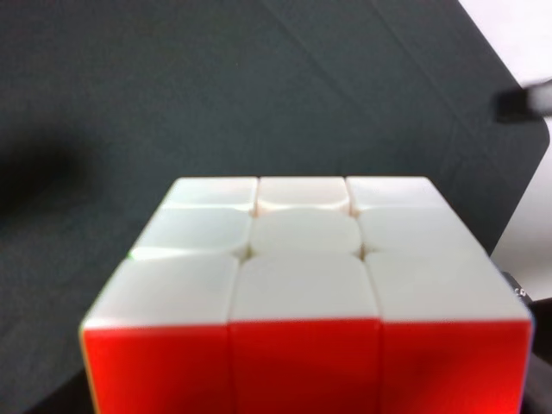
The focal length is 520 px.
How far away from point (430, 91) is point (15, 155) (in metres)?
0.388

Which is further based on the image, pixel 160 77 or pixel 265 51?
pixel 265 51

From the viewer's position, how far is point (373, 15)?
518 millimetres

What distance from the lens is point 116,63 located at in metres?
0.361

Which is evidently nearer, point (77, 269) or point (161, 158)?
point (77, 269)

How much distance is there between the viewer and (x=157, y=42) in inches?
15.05

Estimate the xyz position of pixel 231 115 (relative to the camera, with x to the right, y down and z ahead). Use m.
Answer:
(-0.033, -0.067, 0.397)

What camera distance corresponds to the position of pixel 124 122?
35.0 centimetres

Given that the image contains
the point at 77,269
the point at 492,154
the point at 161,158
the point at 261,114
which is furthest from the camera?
the point at 492,154

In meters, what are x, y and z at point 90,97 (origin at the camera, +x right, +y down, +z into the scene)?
(-0.120, -0.069, 0.344)

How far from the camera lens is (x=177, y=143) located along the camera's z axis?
366 millimetres

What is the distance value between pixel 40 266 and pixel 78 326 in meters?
0.041

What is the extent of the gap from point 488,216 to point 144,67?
0.354m

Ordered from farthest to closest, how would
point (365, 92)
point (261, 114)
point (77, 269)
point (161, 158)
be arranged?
point (365, 92), point (261, 114), point (161, 158), point (77, 269)

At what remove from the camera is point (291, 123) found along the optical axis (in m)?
0.424

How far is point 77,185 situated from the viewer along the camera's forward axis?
0.323 meters

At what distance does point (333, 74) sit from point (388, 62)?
76 mm

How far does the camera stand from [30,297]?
0.293 metres

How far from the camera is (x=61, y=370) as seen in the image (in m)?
0.290

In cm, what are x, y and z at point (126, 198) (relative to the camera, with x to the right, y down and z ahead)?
(-9.5, -0.3, 33.6)

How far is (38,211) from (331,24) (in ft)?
1.011

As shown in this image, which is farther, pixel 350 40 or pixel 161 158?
pixel 350 40
